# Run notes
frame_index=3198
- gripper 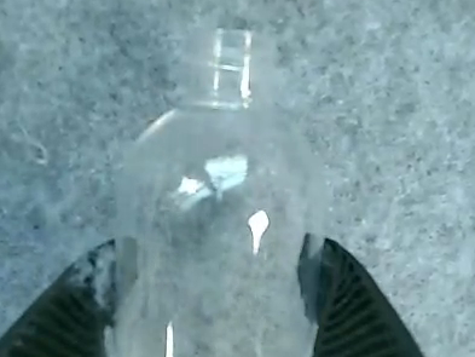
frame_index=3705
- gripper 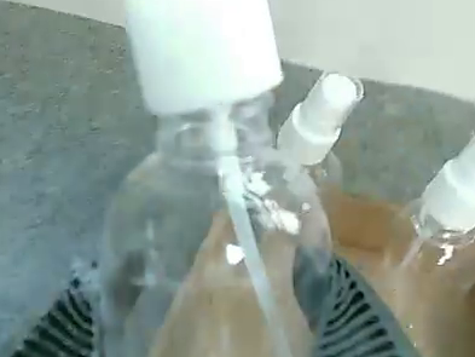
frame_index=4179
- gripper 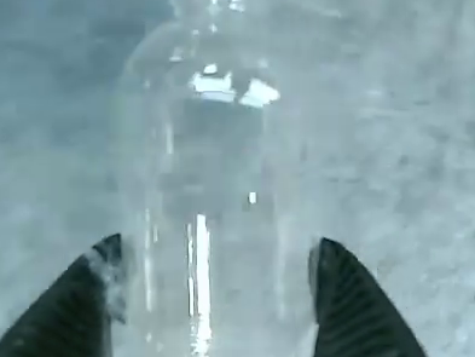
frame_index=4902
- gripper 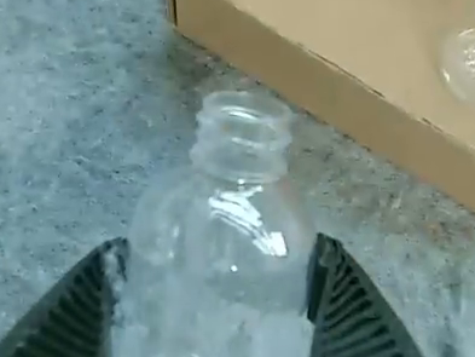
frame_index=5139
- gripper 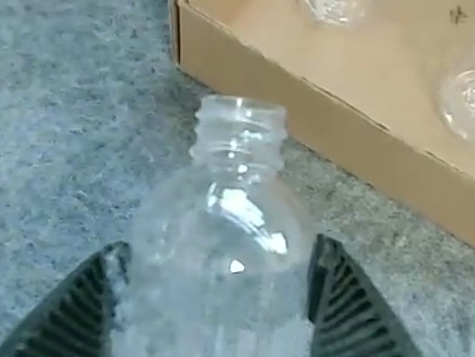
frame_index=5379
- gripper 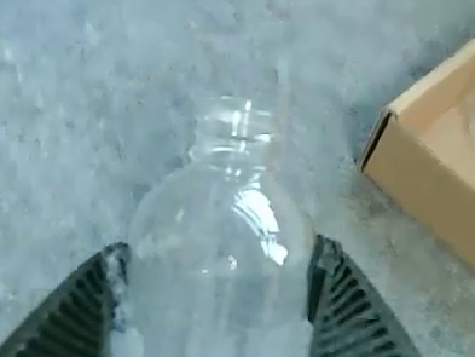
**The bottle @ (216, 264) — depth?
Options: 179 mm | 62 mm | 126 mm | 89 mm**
126 mm

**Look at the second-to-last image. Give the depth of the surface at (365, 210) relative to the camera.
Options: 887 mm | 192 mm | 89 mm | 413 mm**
192 mm

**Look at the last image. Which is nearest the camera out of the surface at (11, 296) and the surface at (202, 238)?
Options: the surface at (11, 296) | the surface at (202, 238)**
the surface at (202, 238)

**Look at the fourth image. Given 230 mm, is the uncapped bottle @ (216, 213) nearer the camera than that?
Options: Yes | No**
Yes

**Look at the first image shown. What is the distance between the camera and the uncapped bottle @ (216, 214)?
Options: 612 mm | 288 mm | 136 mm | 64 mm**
136 mm

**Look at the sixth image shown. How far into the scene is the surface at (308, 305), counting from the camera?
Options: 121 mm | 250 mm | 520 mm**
121 mm

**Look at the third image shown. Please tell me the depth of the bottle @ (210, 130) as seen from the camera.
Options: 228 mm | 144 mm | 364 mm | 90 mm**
144 mm

